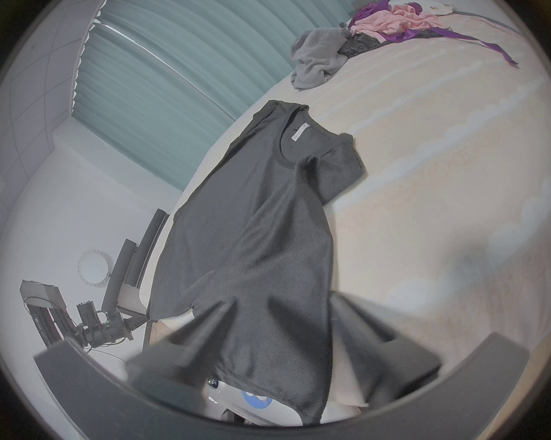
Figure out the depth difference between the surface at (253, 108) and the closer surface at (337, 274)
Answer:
Something like 73.5cm.
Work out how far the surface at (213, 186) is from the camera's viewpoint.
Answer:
Roughly 38.4cm from the viewpoint.
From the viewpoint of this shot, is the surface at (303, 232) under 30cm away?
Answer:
Yes.
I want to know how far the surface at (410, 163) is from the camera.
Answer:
Maybe 8.0cm.
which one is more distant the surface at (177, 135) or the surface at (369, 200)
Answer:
The more distant is the surface at (177, 135).
